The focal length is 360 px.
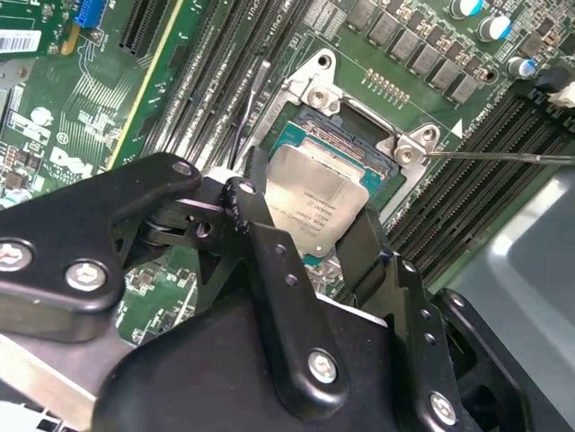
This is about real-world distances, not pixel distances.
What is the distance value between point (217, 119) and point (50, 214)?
0.10m

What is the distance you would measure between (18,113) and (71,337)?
0.14 m

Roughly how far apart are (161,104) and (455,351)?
14.0 centimetres

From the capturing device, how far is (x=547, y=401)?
0.09 metres

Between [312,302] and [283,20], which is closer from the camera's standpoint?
[312,302]

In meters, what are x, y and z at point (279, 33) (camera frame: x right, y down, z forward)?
(-0.003, -0.071, 0.140)

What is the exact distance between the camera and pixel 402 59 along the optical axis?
0.14 meters

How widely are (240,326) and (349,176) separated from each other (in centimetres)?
9.0

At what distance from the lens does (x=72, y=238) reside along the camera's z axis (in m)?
0.07

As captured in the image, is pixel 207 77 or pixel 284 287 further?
pixel 207 77

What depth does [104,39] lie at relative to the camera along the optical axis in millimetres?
143

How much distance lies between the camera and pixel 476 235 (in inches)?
7.04

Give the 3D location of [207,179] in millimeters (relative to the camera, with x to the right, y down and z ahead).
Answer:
(-26, -11, 120)

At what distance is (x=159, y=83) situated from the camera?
130 mm

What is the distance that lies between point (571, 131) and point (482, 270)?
0.07 meters

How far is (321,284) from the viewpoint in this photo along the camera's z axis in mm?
193

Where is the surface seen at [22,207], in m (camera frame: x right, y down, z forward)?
(-0.051, -0.001, 0.067)

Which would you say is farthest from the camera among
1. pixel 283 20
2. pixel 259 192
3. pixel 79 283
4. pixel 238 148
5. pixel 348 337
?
pixel 238 148

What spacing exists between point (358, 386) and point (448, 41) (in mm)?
135

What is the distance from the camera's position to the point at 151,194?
91mm

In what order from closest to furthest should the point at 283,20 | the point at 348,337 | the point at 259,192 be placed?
the point at 348,337 → the point at 259,192 → the point at 283,20

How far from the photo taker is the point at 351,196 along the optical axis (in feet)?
0.48
